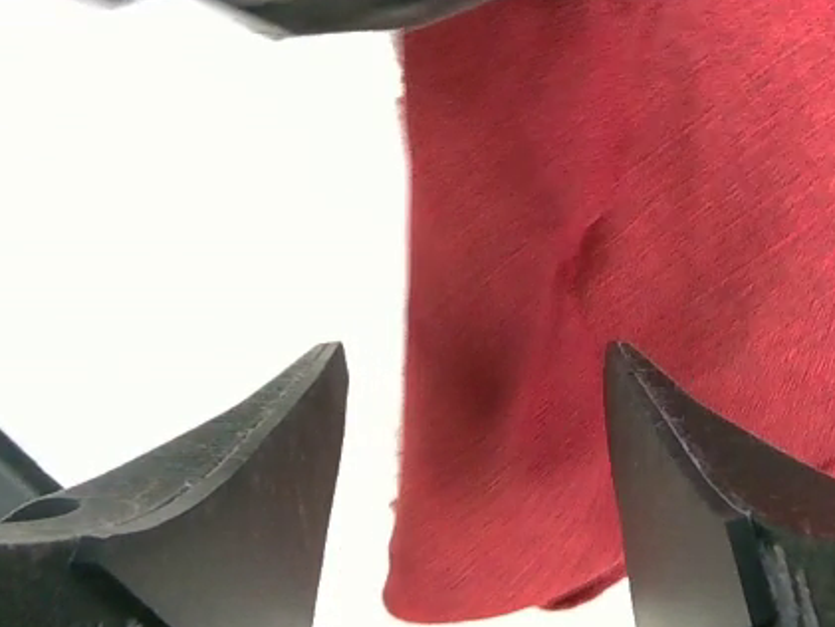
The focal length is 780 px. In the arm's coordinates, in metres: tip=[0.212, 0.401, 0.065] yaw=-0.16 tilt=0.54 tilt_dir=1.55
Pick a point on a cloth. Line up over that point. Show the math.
Cloth: pixel (810, 147)
Going straight down, the gripper lands at: (490, 303)
Gap right in the image ≈ 0.072 m
Gap up in the image ≈ 0.033 m
Image right, in the arm's axes = (cos(yaw), sin(yaw)) = (cos(-0.16), sin(-0.16)) = (0.987, -0.159)
Image up, in the arm's axes = (-sin(yaw), cos(yaw)) = (0.159, 0.987)
Move = gap right × image right + gap up × image up = 0.072 × (0.987, -0.159) + 0.033 × (0.159, 0.987) = (0.076, 0.021) m
Goal = tip + move = (0.212, 0.401) + (0.076, 0.021) = (0.288, 0.422) m
Distance to move = √(0.076² + 0.021²) = 0.079 m
Already lined up (within 0.02 m)? 0.079 ≥ 0.02, so no
